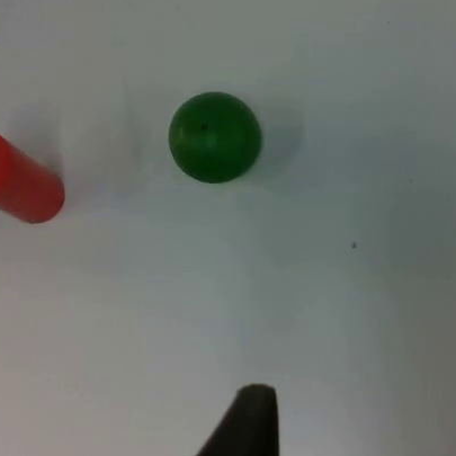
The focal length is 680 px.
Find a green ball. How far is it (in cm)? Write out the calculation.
Location: (214, 132)
Endpoints: (169, 137), (260, 137)
Span in pixels = 260 − 169 = 91 px
True span ≈ 4.2 cm
Distance from the camera = focal length × true span ÷ span in pixels = 680 × 4.2 ÷ 91 = 31.4 cm
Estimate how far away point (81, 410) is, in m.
0.332
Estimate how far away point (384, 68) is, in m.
0.353
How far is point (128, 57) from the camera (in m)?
0.362
